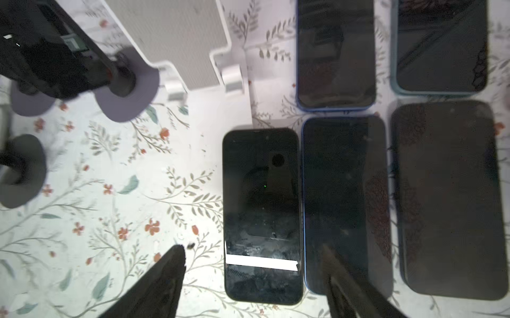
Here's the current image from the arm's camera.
If the goal is clearance from the dark phone seen at (x=346, y=213), is the correct sideways move for the gripper right or left?
left

From the black phone seen at (x=447, y=180), is the gripper toward the left or right edge of the image?
left

